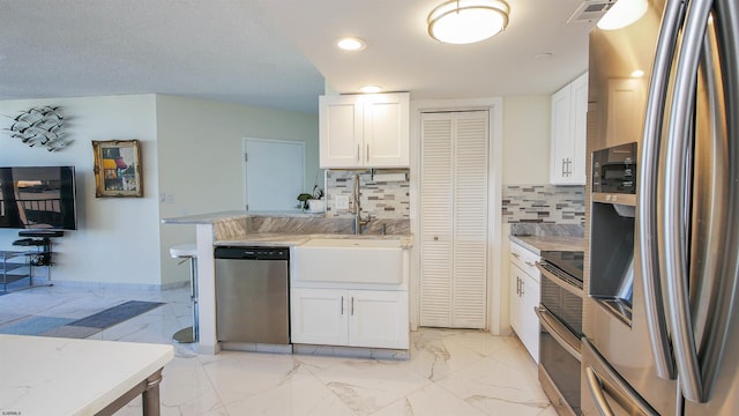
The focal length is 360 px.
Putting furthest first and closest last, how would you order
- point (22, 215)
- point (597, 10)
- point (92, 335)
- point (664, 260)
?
point (22, 215) > point (92, 335) > point (597, 10) > point (664, 260)

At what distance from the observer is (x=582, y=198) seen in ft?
9.64

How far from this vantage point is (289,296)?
2.70 meters

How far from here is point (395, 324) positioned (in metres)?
2.61

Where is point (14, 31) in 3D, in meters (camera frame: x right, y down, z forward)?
(-2.57, -1.27, 2.60)

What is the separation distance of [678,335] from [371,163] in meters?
2.42

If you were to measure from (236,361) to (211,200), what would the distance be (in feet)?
8.73

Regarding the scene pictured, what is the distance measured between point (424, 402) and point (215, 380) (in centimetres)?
138

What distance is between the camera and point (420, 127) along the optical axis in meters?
3.17

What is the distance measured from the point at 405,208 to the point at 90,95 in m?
4.09

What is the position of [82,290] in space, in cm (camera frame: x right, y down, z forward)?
(-360, 103, 450)

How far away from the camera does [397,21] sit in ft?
5.47

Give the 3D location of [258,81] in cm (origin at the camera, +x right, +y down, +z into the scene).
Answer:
(-118, -134, 381)

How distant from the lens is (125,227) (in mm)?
4445

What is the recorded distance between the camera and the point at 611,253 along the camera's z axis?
97 cm

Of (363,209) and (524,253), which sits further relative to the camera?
(363,209)

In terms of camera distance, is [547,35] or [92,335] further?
[92,335]

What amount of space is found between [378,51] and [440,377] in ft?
6.92

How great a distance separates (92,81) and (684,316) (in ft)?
16.2

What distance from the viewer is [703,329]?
59cm

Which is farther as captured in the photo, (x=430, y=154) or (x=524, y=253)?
(x=430, y=154)

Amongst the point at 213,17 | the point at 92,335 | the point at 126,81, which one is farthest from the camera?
the point at 126,81

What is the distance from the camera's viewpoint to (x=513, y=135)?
3.06 meters
